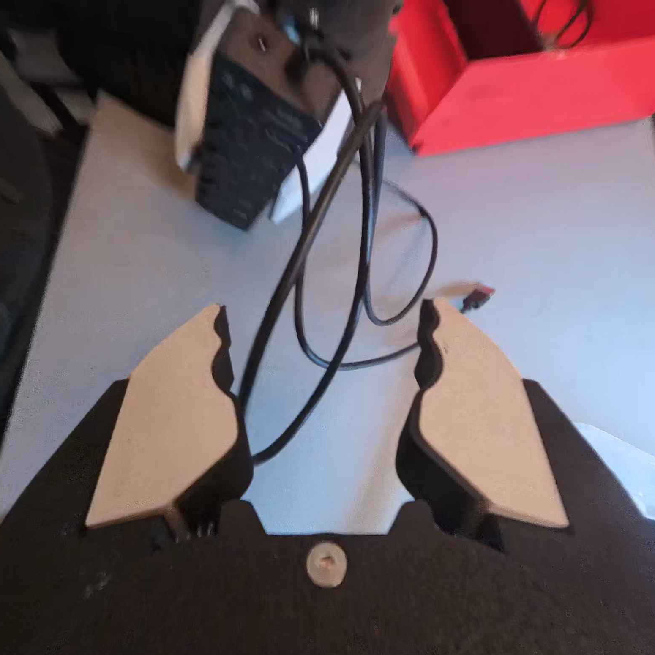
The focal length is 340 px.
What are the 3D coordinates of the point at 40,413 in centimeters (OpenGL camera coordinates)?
(-20.8, -6.1, -24.7)

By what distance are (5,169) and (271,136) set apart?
24.4 centimetres

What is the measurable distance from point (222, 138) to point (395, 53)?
21.9 cm

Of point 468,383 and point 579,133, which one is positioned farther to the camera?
point 579,133

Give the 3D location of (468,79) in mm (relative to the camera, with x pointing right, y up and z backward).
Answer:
(97, 173, -235)

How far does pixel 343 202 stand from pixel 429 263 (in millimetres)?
95

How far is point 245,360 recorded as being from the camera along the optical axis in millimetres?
269

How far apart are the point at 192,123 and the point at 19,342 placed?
21.5 cm

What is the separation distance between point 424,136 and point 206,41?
0.189 m

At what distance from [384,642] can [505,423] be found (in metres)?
0.050

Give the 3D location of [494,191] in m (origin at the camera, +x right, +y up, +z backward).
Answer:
(0.160, 0.132, -0.326)

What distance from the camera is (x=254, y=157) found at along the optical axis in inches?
6.62

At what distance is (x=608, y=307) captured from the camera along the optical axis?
30.8 cm

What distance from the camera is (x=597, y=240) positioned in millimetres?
324

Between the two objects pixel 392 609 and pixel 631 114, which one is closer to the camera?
pixel 392 609

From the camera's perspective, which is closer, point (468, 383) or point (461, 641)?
point (461, 641)

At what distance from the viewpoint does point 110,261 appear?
0.277 meters

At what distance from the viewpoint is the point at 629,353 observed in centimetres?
30.0

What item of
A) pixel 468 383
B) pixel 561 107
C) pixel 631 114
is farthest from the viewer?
pixel 631 114

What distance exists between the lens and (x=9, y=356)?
0.834 feet

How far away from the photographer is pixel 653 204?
33.9 cm

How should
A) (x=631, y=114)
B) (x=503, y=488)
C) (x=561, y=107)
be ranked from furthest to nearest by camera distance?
1. (x=631, y=114)
2. (x=561, y=107)
3. (x=503, y=488)

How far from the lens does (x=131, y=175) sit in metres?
0.296
